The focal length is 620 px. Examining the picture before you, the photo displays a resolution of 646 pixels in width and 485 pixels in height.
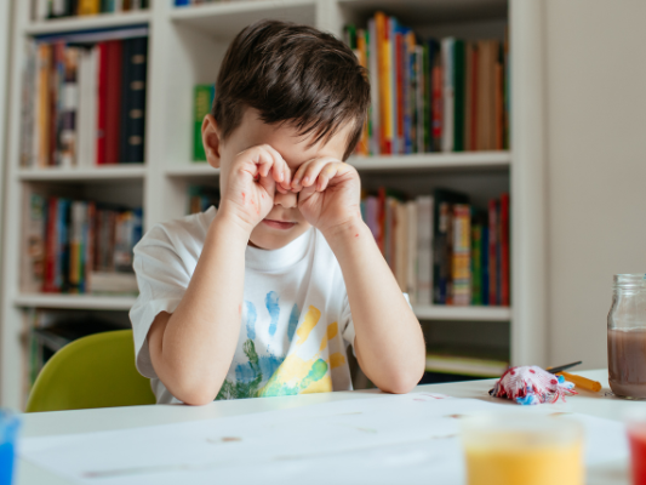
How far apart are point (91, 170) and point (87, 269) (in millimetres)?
307

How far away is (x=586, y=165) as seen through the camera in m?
1.53

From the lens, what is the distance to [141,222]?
1881mm

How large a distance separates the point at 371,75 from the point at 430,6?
27 cm

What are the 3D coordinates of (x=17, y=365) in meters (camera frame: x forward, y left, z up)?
(1.91, 0.93, -0.37)

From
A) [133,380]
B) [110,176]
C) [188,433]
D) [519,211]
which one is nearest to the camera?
[188,433]

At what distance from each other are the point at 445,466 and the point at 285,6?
146 cm

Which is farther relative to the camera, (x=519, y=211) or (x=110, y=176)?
(x=110, y=176)

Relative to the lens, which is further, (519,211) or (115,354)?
(519,211)

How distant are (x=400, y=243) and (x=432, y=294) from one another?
5.9 inches

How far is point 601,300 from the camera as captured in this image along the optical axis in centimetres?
151

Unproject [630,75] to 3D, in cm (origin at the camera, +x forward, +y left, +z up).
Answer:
(148, -73, 40)

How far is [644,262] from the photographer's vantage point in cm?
145

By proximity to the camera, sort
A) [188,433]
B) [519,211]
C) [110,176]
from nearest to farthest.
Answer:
1. [188,433]
2. [519,211]
3. [110,176]

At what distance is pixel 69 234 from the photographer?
1.94 meters

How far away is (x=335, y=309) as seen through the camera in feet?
3.33

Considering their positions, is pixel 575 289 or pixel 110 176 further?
pixel 110 176

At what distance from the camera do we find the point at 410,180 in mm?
1822

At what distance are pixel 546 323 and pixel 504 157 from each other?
1.44 feet

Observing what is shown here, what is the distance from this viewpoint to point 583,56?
60.7 inches

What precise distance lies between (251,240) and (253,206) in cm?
18

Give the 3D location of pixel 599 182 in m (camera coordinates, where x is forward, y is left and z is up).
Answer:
(1.51, -0.67, 0.15)

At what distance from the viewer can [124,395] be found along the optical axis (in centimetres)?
96
